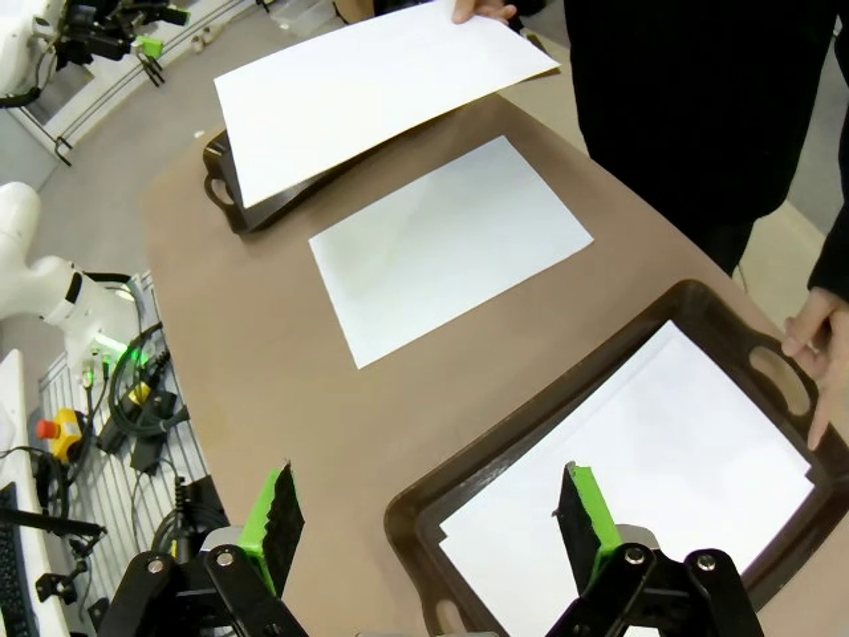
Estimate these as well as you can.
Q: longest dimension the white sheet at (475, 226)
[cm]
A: 29.2 cm.
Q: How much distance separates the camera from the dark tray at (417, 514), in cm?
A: 42.5 cm.
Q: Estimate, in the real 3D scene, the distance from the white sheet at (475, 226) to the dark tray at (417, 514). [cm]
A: 32.6 cm.
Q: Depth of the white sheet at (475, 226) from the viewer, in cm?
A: 55.2 cm.
